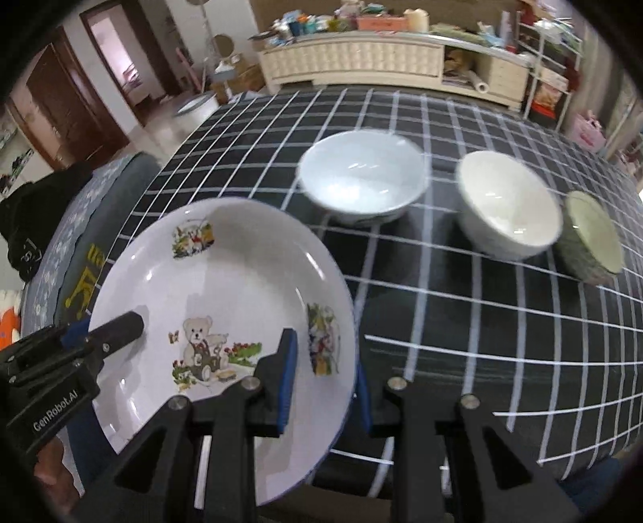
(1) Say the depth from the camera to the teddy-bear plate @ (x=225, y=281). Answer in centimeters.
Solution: Roughly 14.0 cm.
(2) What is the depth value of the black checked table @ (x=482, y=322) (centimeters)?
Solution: Around 16.9 cm.
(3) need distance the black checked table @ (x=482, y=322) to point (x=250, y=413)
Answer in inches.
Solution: Close to 7.3 in.
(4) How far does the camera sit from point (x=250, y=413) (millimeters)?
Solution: It's roughly 65 mm from the lens.
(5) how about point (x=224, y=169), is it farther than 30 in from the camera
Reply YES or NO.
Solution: NO
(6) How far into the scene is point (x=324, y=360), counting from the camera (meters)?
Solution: Looks like 0.102 m.
